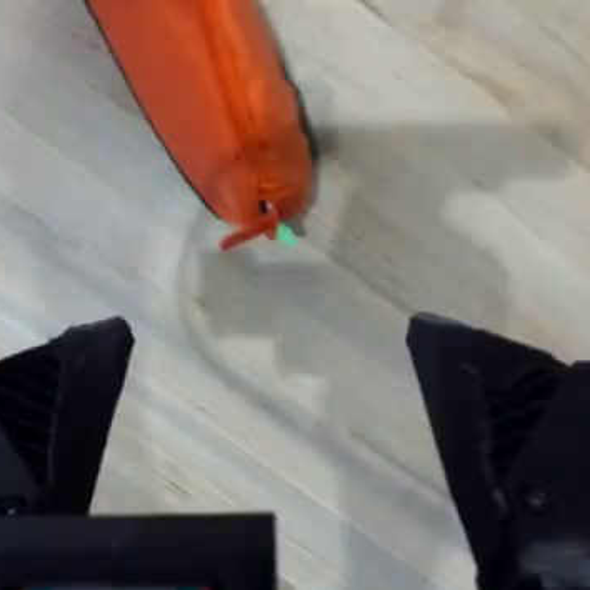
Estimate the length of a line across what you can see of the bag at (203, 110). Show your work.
True size ≈ 8.3 cm
Edge pixels: (155, 136), (285, 68)
Size in pixels = √((285 - 155)² + (136 - 68)²) = 147 px
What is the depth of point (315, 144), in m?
0.38
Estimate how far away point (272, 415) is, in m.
0.42
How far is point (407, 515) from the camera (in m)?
0.43
